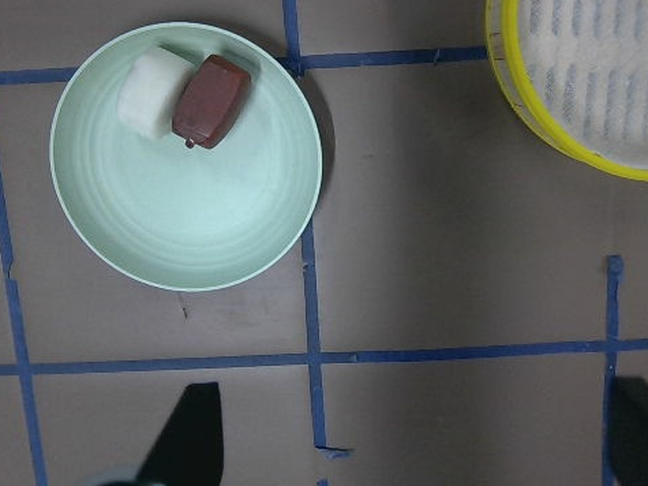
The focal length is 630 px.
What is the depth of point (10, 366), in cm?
52.0
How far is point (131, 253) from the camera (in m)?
0.489
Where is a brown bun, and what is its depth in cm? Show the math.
Pixel: (212, 100)
Endpoints: (187, 144), (233, 63)
Span in the image = sqrt((233 - 187)^2 + (144 - 63)^2) = 93 px
Physical span: about 6.7 cm
Distance from the camera = focal length * physical span / span in the image = 630 * 6.7 / 93 = 45.4 cm
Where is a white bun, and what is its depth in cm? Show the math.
Pixel: (148, 92)
Endpoints: (137, 133), (167, 51)
Span in the image = sqrt((167 - 137)^2 + (133 - 51)^2) = 87 px
Physical span: about 6.2 cm
Distance from the camera = focal length * physical span / span in the image = 630 * 6.2 / 87 = 44.9 cm
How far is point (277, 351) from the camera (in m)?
0.518
